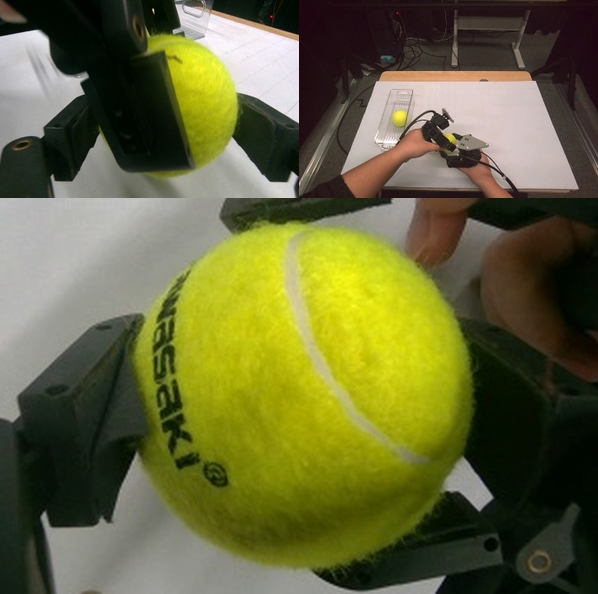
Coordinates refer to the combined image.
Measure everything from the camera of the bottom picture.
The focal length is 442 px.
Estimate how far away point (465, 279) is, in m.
0.187
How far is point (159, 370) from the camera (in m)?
0.070
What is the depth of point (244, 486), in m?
0.061
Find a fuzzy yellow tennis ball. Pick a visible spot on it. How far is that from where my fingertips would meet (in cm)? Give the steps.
Where the fingertips would meet: pixel (291, 352), depth: about 10.8 cm
Fuzzy yellow tennis ball: pixel (303, 392), depth: about 5.6 cm
Ahead = object depth - fingertip depth = 5.6 - 10.8 = -5.2 cm
Right of the fingertips: about -0.1 cm
Down from the fingertips: about 0.7 cm
Distance = sqrt(ahead^2 + right^2 + down^2) = sqrt((-5.2)^2 + (-0.1)^2 + 0.7^2) = 5.2 cm
